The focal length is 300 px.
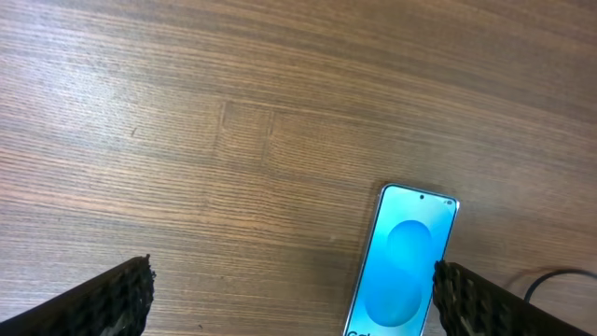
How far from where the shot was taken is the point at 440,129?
0.257 metres

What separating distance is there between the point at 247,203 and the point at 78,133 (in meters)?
0.130

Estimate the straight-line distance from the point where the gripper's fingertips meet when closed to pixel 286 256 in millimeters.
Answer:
155

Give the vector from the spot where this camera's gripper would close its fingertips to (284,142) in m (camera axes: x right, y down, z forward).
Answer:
(-0.010, -0.055, 0.142)

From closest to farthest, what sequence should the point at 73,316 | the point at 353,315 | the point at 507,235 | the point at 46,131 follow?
1. the point at 73,316
2. the point at 46,131
3. the point at 353,315
4. the point at 507,235

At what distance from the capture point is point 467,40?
25.3 centimetres

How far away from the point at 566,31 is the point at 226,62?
0.981 feet

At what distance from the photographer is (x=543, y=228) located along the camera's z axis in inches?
11.14

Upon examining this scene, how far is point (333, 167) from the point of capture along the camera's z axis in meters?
0.245

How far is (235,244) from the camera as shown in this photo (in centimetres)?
23.8

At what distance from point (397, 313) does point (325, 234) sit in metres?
0.096

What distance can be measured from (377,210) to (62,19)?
10.59 inches

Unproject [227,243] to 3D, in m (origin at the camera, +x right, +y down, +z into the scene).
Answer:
(-0.056, 0.058, 0.237)

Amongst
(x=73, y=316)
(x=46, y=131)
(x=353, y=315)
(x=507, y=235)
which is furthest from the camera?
(x=507, y=235)

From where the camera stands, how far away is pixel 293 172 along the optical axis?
0.240 metres

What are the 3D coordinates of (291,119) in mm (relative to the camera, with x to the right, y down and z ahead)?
(-6, -38, 236)

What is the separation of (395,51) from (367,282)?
192 mm

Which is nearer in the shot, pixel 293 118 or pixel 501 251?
pixel 293 118

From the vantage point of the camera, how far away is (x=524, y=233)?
280 mm

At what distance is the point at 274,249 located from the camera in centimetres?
24.3

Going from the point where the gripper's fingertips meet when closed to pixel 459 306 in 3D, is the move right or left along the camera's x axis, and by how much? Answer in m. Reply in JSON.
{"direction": "right", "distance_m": 0.047}

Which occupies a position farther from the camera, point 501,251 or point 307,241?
point 501,251

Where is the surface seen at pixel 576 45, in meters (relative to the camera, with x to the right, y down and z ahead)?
(0.250, -0.112, 0.270)

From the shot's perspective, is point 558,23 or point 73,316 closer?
point 73,316

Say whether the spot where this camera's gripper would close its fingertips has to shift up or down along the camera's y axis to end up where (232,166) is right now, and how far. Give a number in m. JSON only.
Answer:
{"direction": "up", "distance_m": 0.036}

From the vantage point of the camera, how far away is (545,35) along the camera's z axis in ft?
0.867

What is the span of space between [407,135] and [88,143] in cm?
24.5
